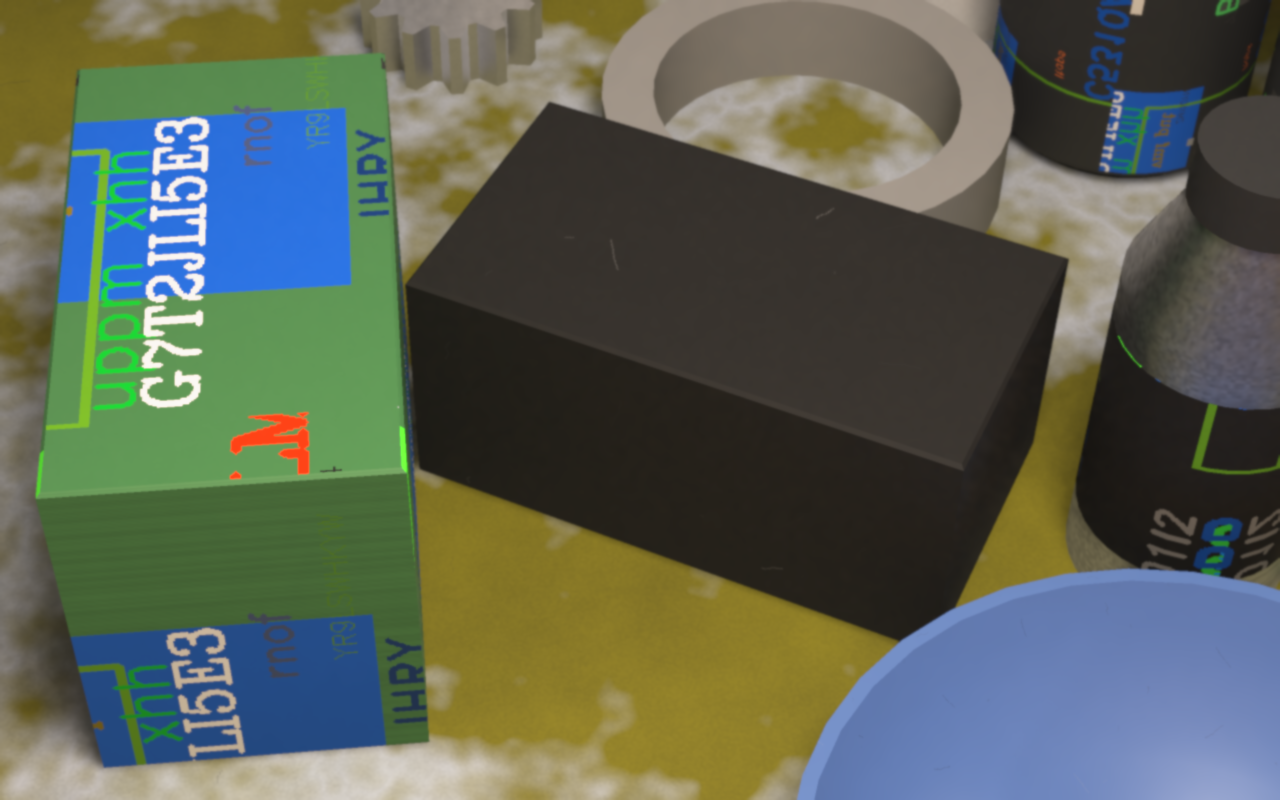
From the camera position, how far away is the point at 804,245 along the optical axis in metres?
0.489

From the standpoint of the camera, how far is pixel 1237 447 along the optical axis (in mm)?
453

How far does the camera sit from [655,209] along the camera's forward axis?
1.629ft

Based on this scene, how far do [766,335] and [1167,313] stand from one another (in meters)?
0.079

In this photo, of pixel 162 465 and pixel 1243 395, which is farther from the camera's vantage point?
pixel 1243 395

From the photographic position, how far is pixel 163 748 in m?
0.461

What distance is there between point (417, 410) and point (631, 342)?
0.062 m

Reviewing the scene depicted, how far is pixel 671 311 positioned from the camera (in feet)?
1.558

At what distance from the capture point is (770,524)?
1.578 ft

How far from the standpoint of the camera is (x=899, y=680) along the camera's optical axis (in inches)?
17.31

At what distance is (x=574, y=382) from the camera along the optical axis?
47.8 cm

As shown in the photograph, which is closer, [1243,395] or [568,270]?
[1243,395]

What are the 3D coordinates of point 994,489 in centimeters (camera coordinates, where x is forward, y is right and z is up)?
(49.3, 7.5, -1.9)

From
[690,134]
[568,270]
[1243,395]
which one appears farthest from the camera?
[690,134]

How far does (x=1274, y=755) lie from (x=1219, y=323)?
0.086 metres

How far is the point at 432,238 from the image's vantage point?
0.575 meters

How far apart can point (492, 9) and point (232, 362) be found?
20.8 cm

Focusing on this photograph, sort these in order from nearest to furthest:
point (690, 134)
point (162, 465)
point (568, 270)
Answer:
point (162, 465), point (568, 270), point (690, 134)

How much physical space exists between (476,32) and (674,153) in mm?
119

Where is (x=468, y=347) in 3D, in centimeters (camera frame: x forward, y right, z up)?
(48.5, -3.5, 1.1)

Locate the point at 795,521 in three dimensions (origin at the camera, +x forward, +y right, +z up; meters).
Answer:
(0.477, 0.032, -0.025)

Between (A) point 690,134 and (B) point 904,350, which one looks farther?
(A) point 690,134

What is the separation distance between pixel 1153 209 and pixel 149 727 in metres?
0.282
